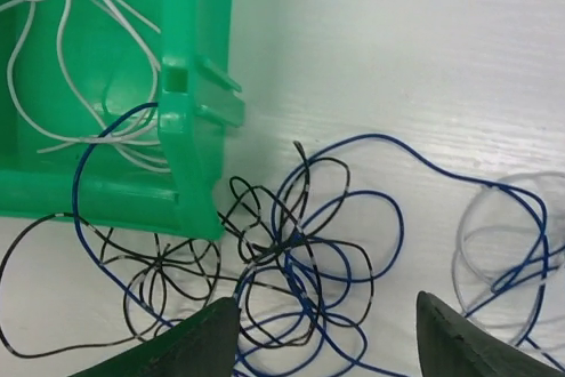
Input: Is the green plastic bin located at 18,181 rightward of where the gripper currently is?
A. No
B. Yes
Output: A
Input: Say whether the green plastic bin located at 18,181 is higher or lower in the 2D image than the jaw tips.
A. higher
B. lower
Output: A
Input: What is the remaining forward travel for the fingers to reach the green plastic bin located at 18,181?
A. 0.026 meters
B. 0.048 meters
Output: B
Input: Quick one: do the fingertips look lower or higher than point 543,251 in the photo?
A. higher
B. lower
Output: B
